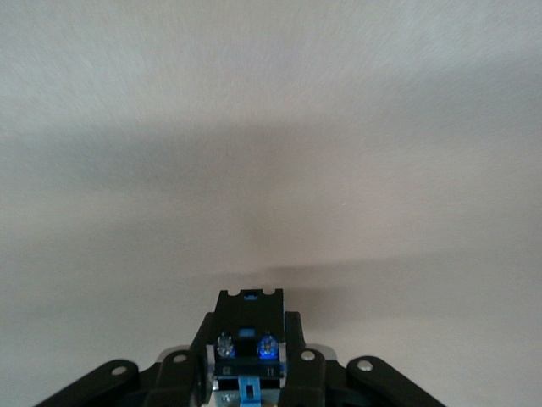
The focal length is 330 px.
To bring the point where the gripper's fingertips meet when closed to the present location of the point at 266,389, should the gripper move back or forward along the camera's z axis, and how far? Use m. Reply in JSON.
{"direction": "back", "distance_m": 0.037}

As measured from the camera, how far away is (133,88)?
144 millimetres

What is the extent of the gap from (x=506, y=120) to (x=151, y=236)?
0.571 feet

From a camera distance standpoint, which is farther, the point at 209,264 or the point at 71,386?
the point at 209,264

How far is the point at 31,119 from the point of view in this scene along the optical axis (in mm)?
151

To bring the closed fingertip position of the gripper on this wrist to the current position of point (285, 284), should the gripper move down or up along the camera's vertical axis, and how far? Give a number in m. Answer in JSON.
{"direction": "up", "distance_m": 0.021}

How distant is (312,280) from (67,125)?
0.461 ft

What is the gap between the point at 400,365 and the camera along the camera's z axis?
18.9 centimetres

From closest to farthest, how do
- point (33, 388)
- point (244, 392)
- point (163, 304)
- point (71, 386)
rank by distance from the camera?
point (71, 386) → point (244, 392) → point (163, 304) → point (33, 388)

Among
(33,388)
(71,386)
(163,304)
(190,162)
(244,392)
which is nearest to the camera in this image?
(71,386)

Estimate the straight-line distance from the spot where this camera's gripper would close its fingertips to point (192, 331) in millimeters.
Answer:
45

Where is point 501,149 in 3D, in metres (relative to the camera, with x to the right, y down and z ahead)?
(0.102, -0.026, 0.145)

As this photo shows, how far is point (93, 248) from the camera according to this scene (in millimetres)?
173

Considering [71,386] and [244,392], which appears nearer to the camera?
[71,386]

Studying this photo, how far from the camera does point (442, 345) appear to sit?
0.599 ft

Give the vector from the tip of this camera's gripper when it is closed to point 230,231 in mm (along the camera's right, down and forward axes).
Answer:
(-11, -50, 1)

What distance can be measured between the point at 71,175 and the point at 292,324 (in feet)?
0.419

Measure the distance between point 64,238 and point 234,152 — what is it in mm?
103

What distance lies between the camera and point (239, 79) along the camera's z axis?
0.140m

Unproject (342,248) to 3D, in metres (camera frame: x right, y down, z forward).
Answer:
(0.035, 0.021, 0.165)

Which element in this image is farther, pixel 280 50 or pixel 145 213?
pixel 145 213

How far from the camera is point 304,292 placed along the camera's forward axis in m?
0.176

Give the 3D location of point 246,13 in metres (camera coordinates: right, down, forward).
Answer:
(-0.011, -0.078, 0.132)

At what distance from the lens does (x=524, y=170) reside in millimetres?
147

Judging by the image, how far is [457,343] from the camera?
0.182 metres

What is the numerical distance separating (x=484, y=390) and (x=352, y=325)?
92 millimetres

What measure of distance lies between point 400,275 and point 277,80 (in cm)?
11.4
